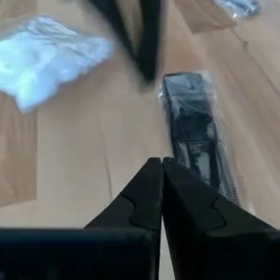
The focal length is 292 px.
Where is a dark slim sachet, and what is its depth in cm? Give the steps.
Pixel: (197, 132)
Opposite edges: (171, 145), (218, 135)
Size in pixels = sqrt((218 - 171)^2 + (145 - 135)^2) = 48 px
Real size: about 3.0 cm
Depth = focal length * real size / size in pixels = 292 * 3.0 / 48 = 18.2 cm
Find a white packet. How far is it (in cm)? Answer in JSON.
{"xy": [31, 56], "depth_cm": 20.2}
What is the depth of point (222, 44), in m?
0.232
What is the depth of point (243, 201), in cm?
15.2
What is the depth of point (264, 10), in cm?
25.4
